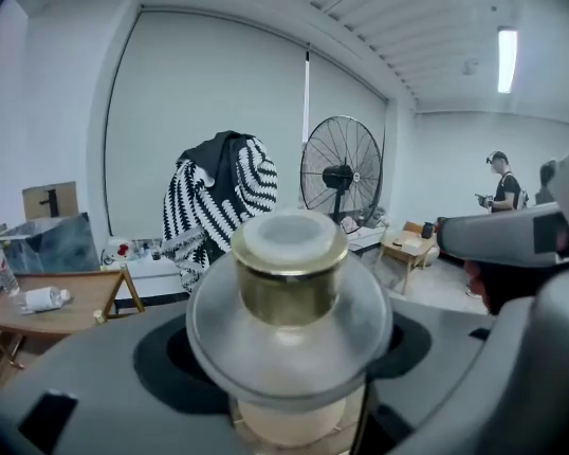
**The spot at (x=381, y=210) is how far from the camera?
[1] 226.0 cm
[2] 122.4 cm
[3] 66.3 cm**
[1]

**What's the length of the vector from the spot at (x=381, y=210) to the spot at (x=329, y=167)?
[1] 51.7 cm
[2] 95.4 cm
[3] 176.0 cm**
[3]

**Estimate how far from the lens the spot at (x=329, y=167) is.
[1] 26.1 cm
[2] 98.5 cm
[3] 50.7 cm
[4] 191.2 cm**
[2]

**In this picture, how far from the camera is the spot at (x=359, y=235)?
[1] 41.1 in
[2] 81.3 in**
[2]

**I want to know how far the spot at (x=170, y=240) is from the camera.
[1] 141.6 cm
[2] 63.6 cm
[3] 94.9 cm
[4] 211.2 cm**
[2]

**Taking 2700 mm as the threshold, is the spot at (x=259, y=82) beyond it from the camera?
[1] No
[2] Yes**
[1]

